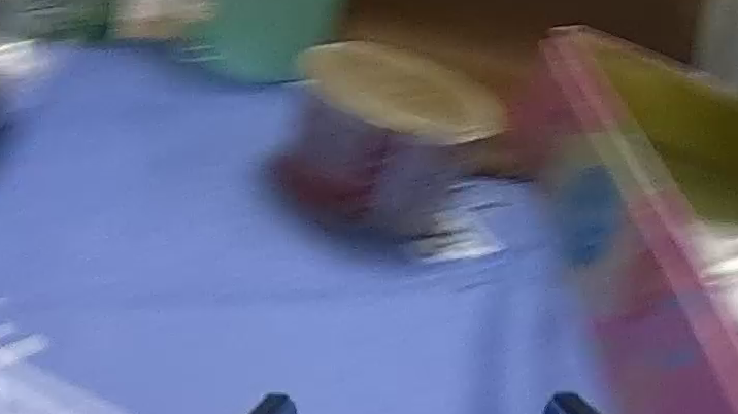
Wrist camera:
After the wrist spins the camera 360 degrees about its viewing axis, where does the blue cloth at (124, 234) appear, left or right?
left
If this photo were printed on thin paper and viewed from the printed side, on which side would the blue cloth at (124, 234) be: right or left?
left
